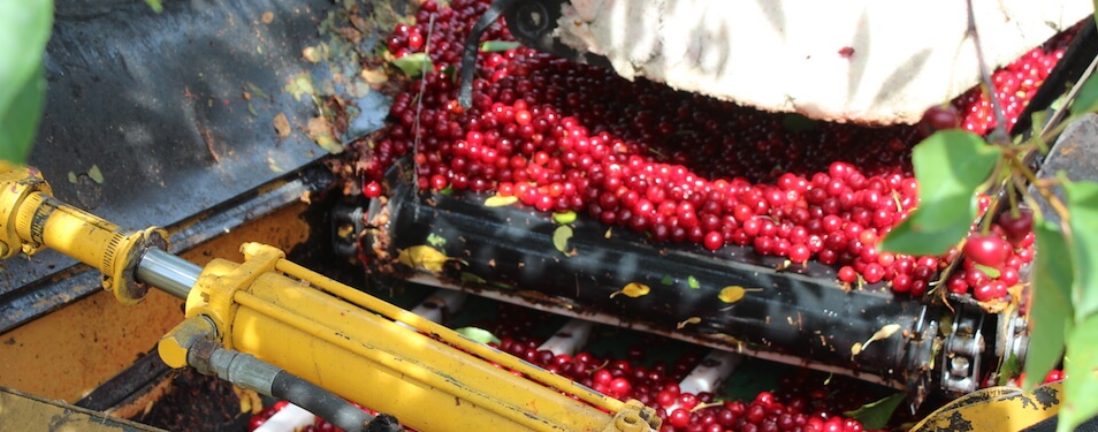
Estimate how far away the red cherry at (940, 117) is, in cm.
127.5
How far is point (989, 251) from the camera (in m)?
1.00
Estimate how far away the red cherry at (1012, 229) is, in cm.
102.8
